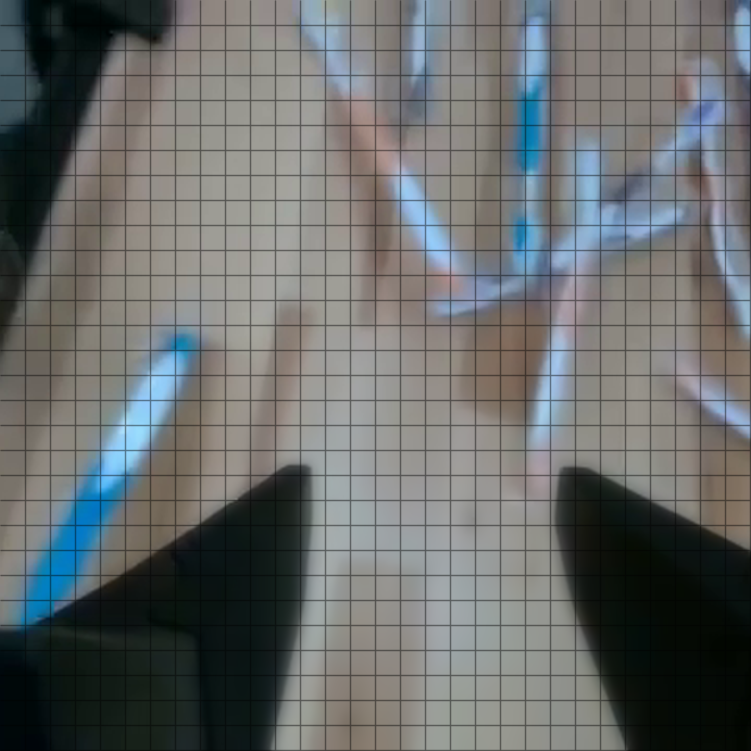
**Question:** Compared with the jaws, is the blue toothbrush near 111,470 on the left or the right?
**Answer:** left

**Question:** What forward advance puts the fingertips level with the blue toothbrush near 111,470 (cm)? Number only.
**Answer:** 11.8

